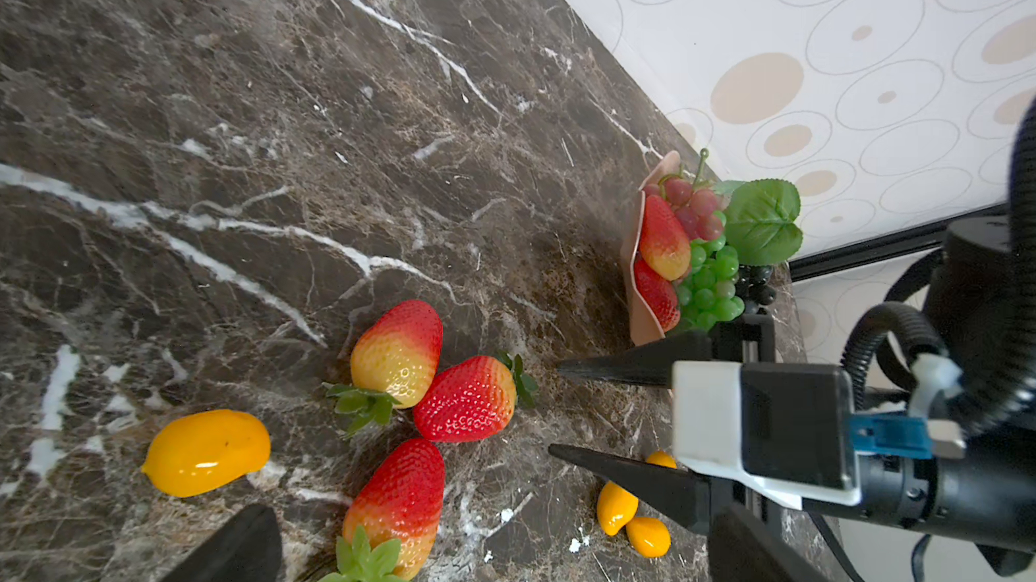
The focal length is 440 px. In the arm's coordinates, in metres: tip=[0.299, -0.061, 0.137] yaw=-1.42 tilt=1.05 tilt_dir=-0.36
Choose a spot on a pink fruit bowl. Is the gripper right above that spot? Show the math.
Pink fruit bowl: at (635, 293)
Spot straight below the gripper: (281, 506)
Gap right in the picture ≈ 0.209 m
Gap up in the picture ≈ 0.125 m
Picture right, in the arm's axes = (cos(yaw), sin(yaw)) = (cos(-1.42), sin(-1.42)) = (0.150, -0.989)
Picture up, in the arm's axes = (-sin(yaw), cos(yaw)) = (0.989, 0.150)
Move = gap right × picture right + gap up × picture up = 0.209 × (0.150, -0.989) + 0.125 × (0.989, 0.150) = (0.155, -0.188) m
New position = tip + move = (0.299, -0.061) + (0.155, -0.188) = (0.454, -0.249) m
Length of the move = √(0.155² + (-0.188)²) = 0.244 m
Lined up (within 0.02 m)? 0.244 ≥ 0.02, so no
